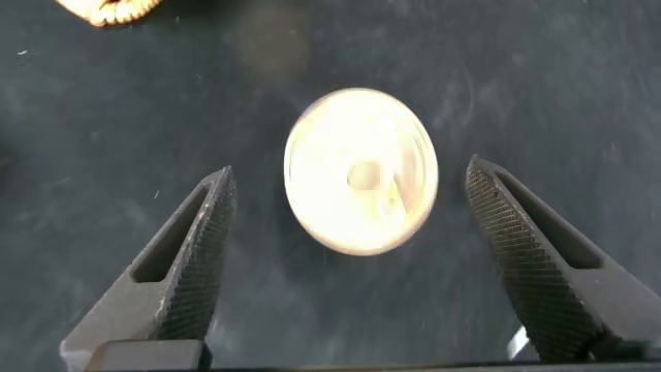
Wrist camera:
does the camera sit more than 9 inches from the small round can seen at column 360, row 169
no

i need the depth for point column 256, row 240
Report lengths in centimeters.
around 16.6 centimeters

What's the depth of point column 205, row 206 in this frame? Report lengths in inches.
around 3.9 inches

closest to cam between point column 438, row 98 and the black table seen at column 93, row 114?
the black table seen at column 93, row 114

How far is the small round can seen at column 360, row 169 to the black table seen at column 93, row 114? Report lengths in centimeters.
around 13.0 centimeters

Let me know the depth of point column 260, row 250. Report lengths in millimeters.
around 166 millimeters

